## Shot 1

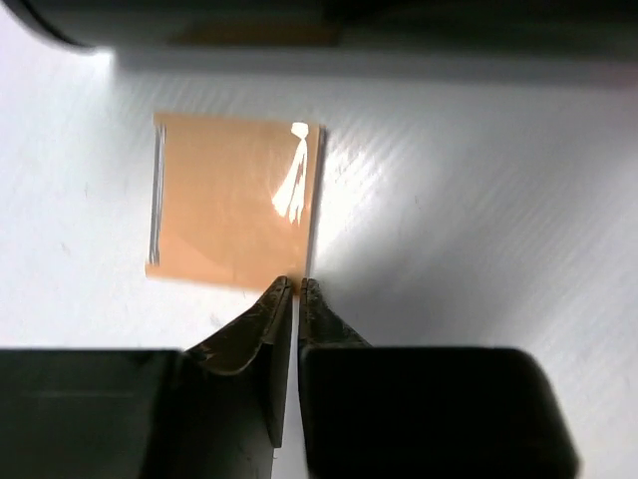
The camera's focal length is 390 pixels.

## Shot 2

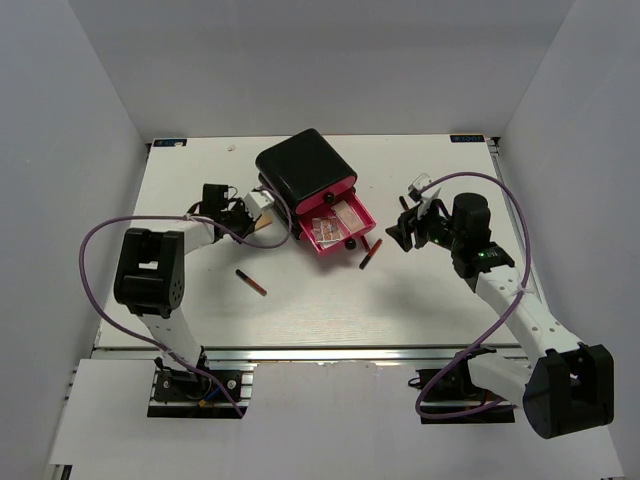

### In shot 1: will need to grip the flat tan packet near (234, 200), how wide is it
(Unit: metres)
Somewhere near 0.071m.

